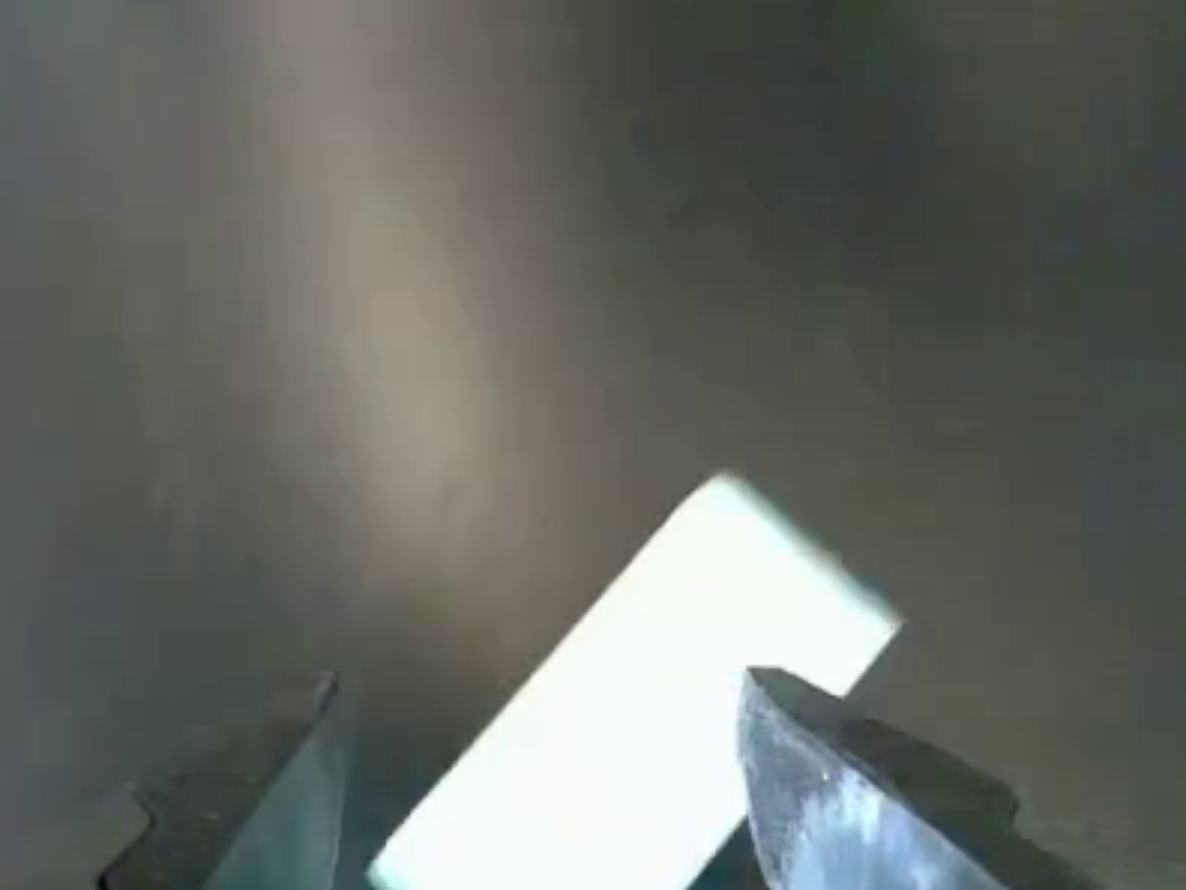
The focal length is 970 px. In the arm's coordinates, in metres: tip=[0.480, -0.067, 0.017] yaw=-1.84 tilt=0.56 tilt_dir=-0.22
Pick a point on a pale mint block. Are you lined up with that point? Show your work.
Pale mint block: at (633, 747)
Going straight down, the gripper lands at: (547, 721)
Gap right in the picture ≈ 0.010 m
Gap up in the picture ≈ -0.003 m
Picture right, in the arm's axes = (cos(yaw), sin(yaw)) = (cos(-1.84), sin(-1.84)) = (-0.266, -0.964)
Picture up, in the arm's axes = (-sin(yaw), cos(yaw)) = (0.964, -0.266)
Move = gap right · picture right + gap up · picture up = 0.010 · (-0.266, -0.964) + (-0.003) · (0.964, -0.266) = (-0.006, -0.009) m
New position = tip + move = (0.480, -0.067) + (-0.006, -0.009) = (0.474, -0.076) m
Distance to move = √((-0.006)² + (-0.009)²) = 0.011 m
Lined up (within 0.02 m)? 0.011 < 0.02, so yes
